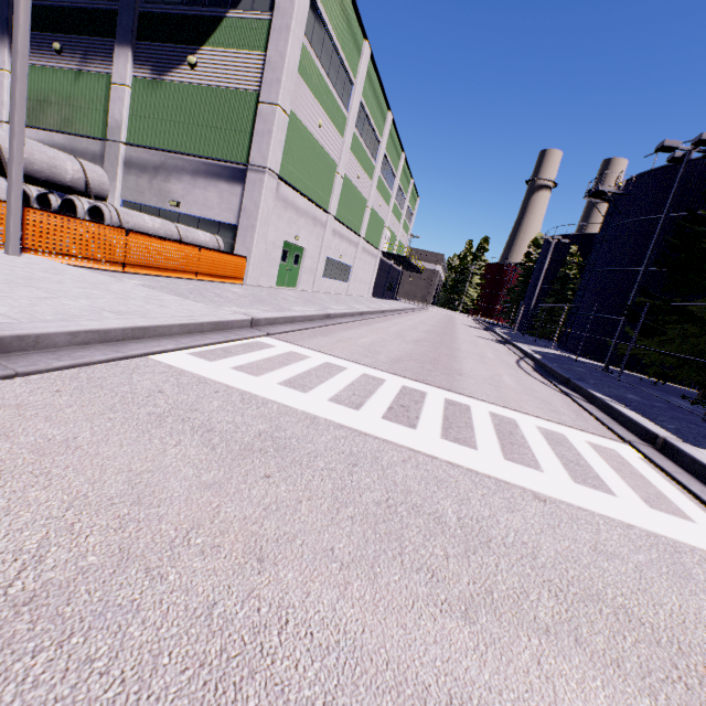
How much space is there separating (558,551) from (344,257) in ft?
90.4

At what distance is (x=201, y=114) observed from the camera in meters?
15.9

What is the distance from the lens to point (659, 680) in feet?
5.53

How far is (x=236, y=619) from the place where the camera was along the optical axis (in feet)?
4.89

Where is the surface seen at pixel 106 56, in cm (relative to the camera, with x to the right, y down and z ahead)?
(-1176, -1413, 1684)

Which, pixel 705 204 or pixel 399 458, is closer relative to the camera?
pixel 399 458

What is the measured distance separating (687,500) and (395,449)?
3.45 metres

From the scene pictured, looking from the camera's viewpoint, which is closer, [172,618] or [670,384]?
[172,618]

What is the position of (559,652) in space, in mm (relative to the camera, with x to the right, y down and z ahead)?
(997, 1444, 1702)

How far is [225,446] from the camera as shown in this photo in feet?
9.13

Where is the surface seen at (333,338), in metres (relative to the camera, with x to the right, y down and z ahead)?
(-0.48, -0.37, 8.78)

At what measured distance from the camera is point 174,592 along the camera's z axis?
1539 millimetres

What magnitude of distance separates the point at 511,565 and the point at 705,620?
3.91ft

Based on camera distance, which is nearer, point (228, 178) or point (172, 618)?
point (172, 618)

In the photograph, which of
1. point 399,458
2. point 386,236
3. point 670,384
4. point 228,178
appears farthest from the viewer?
point 386,236

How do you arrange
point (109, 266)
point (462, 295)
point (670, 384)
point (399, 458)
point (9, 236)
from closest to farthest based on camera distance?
1. point (399, 458)
2. point (9, 236)
3. point (109, 266)
4. point (670, 384)
5. point (462, 295)

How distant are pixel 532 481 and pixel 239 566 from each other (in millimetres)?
2907

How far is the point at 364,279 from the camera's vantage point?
119 ft

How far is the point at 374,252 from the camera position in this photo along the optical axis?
36.8 m

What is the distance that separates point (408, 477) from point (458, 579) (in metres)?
1.02

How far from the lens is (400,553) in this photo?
6.88 ft

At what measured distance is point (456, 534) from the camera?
94.2 inches

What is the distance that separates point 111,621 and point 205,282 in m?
13.1
